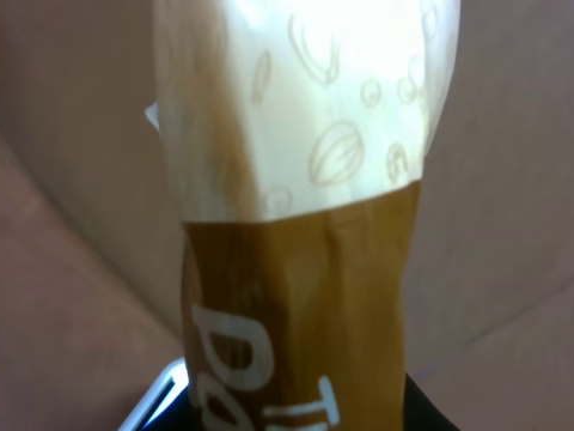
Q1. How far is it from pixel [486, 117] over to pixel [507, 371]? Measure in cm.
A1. 17.2cm

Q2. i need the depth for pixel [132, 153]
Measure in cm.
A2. 37.0cm

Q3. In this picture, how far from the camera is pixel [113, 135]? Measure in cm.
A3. 37.5cm

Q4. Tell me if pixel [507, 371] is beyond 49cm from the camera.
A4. no

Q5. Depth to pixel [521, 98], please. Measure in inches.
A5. 8.0in

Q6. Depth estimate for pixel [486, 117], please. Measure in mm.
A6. 214mm

